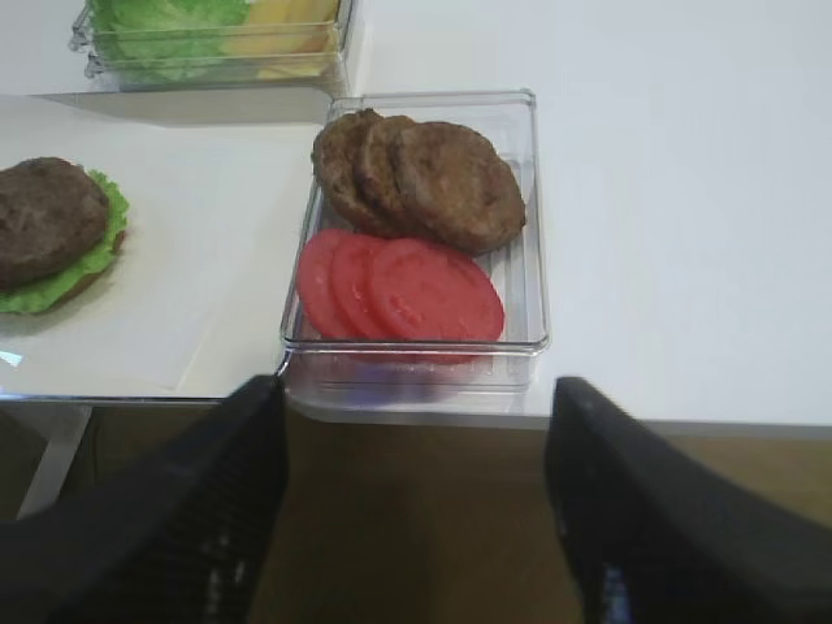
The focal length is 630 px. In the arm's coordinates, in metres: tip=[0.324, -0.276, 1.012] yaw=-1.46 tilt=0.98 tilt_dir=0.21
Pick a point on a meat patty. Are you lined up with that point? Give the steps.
Meat patty: at (53, 208)
Going straight down, the gripper lands at: (479, 592)
Gap right in the picture ≈ -0.241 m
Gap up in the picture ≈ 0.210 m
Picture right, in the arm's axes = (cos(yaw), sin(yaw)) = (cos(-1.46), sin(-1.46)) = (0.111, -0.994)
Picture up, in the arm's axes = (-sin(yaw), cos(yaw)) = (0.994, 0.111)
Move = gap right * picture right + gap up * picture up = -0.241 * (0.111, -0.994) + 0.210 * (0.994, 0.111) = (0.182, 0.263) m
Goal = tip + move = (0.324, -0.276) + (0.182, 0.263) = (0.506, -0.013) m
Length of the move = sqrt(0.182^2 + 0.263^2) = 0.320 m
Lined up (within 0.02 m)? 0.320 >= 0.02, so no
